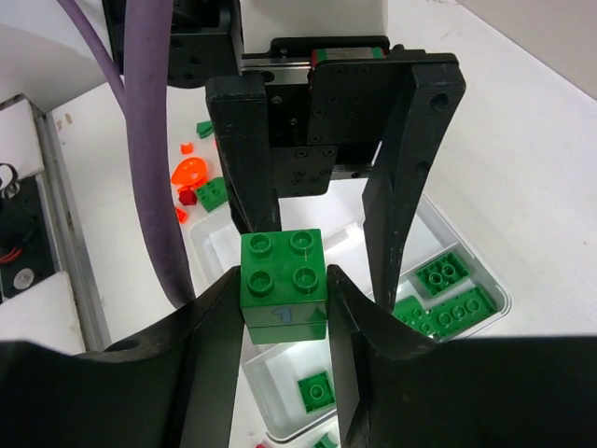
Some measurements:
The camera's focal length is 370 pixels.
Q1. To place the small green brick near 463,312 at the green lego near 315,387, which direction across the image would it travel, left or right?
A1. Left

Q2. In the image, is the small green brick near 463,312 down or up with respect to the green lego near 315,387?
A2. Up

